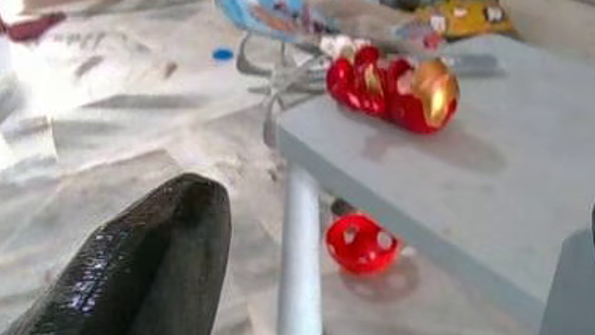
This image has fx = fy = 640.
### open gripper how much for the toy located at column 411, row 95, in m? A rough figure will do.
Around 0.09 m

